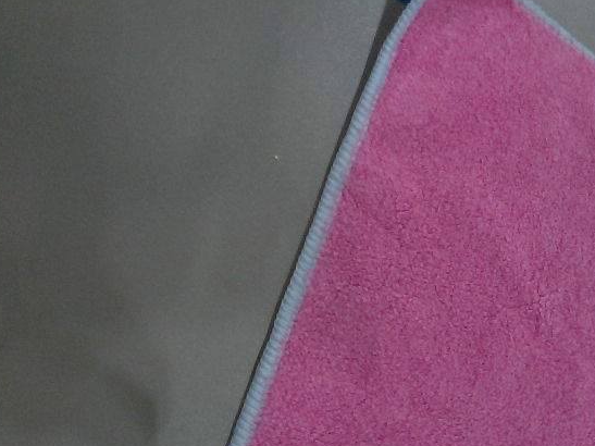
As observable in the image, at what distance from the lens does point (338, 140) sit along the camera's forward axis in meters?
0.177

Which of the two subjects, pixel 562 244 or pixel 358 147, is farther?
pixel 562 244

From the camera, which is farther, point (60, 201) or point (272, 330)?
point (272, 330)

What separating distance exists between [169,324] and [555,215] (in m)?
0.161

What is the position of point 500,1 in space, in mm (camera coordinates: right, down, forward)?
(79, -87, 194)

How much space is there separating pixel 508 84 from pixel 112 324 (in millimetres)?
170

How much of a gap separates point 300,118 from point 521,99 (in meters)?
0.096

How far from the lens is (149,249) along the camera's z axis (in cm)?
15.7

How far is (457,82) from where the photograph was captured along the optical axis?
190mm

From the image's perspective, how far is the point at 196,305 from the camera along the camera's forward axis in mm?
162

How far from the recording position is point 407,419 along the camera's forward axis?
7.33 inches

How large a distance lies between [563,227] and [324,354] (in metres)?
0.118

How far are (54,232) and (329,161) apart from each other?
8.9 cm

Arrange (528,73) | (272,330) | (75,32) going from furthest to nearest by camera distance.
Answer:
(528,73), (272,330), (75,32)

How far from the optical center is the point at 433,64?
0.610 ft

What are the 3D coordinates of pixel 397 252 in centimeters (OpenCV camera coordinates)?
(3.7, 1.1, 18.4)

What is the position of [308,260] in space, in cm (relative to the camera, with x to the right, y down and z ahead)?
(0.4, 1.3, 17.3)

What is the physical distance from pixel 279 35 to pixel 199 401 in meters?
0.123

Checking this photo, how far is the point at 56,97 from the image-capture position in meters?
0.146

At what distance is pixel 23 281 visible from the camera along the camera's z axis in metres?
0.146

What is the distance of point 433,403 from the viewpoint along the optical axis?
0.623 ft

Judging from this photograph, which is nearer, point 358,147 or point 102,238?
point 102,238

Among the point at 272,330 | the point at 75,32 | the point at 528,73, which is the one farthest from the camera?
the point at 528,73
